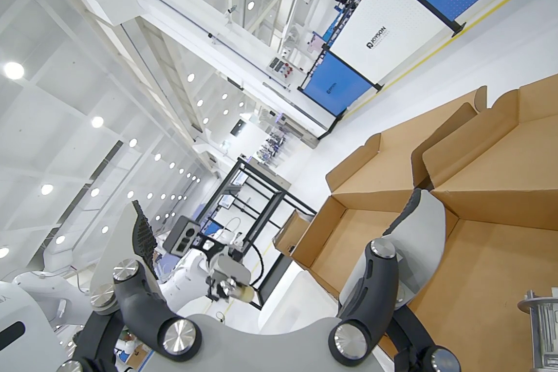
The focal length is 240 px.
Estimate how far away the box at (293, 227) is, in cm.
160.9
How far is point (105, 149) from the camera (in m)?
3.869
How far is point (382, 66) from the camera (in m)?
3.543
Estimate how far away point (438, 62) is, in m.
2.398
